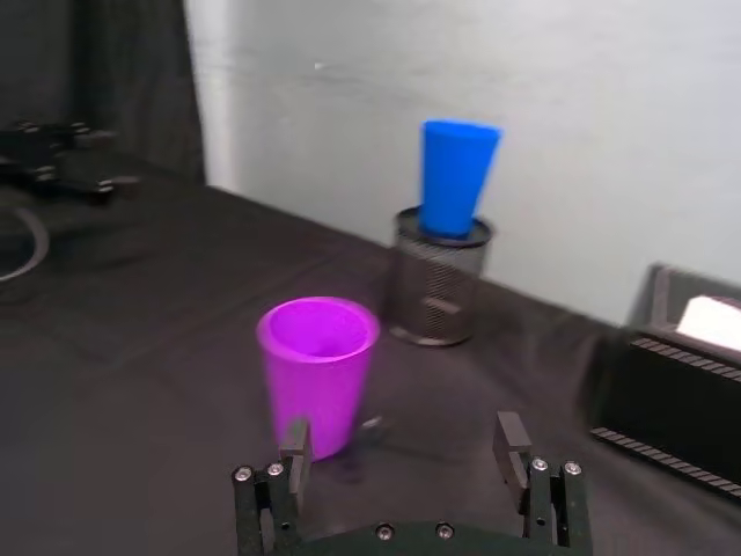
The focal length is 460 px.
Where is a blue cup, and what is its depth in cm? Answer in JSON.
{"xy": [459, 178], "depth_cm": 34.7}
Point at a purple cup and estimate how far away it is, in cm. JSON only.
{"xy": [317, 372], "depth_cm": 22.9}
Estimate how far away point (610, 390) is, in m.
0.294
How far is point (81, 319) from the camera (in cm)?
37.4
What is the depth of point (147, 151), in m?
0.954
